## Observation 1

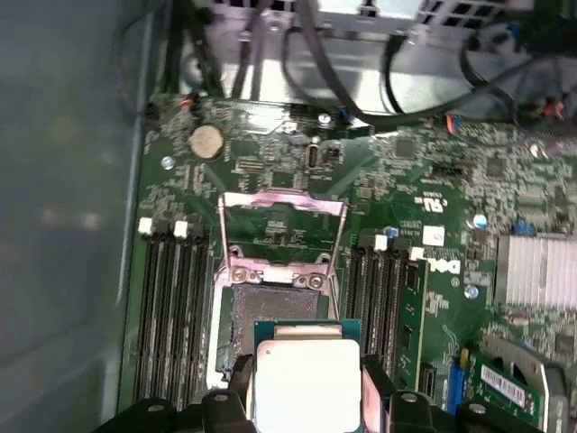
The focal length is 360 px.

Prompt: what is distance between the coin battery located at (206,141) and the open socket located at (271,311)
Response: 4.4 inches

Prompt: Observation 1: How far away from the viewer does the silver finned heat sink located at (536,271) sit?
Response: 8.3 inches

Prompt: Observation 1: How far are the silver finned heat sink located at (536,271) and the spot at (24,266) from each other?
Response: 10.2 inches

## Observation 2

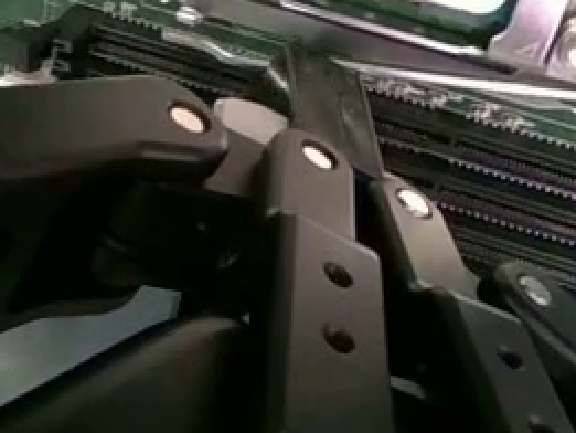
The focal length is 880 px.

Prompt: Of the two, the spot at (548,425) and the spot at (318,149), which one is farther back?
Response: the spot at (318,149)

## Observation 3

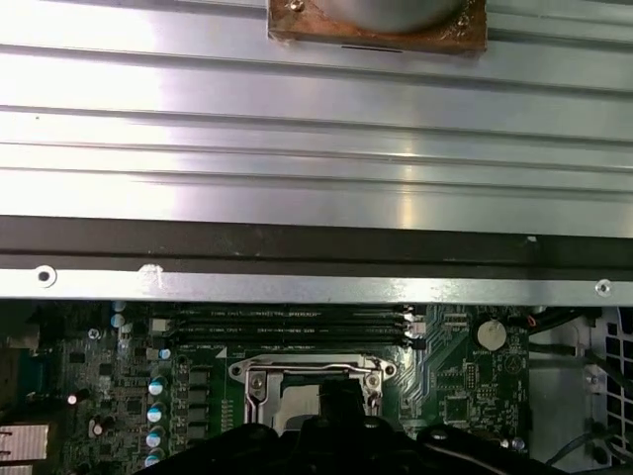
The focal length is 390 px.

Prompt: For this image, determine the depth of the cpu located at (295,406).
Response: 9.1 inches

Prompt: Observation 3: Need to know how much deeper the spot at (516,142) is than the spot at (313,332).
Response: 2.1 inches

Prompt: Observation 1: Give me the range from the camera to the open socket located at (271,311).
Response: 8.6 inches

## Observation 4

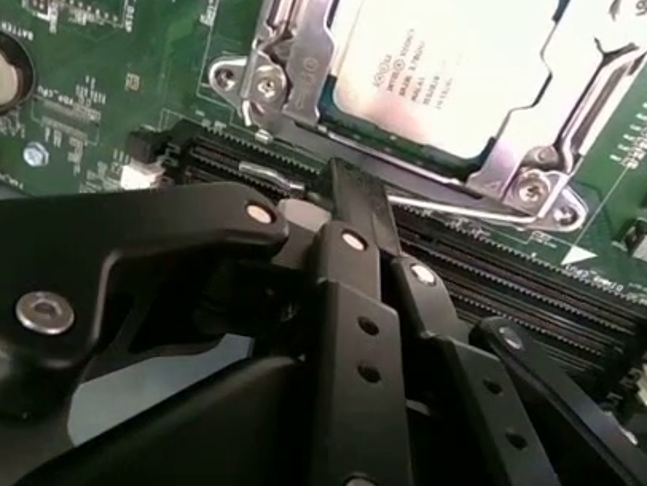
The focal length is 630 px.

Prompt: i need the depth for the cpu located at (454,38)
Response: 5.5 inches

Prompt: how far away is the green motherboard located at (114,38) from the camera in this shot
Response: 6.5 inches

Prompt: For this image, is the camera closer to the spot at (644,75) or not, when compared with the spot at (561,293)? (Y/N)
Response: Y

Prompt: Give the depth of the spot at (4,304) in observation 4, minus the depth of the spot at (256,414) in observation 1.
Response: -3.0 inches

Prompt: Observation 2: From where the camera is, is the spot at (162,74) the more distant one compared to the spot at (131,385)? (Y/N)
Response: Y

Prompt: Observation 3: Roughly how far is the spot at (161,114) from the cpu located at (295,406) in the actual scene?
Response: 8.2 inches

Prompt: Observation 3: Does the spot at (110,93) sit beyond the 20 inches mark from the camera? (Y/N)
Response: N

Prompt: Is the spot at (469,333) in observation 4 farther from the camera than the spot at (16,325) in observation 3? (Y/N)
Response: N

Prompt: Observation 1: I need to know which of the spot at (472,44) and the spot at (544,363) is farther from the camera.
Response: the spot at (472,44)

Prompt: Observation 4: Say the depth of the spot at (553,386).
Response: 4.5 inches

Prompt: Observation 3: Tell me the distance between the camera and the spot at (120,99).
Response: 10.0 inches

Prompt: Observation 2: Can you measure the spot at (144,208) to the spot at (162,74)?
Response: 2.7 inches

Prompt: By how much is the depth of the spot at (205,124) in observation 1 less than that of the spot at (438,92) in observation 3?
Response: 2.7 inches

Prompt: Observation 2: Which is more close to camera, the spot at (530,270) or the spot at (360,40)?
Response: the spot at (530,270)

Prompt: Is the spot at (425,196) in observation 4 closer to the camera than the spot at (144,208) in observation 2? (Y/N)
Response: N

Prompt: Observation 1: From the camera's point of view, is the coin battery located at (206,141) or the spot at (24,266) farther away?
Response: the coin battery located at (206,141)

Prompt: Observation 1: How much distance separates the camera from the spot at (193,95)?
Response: 8.1 inches

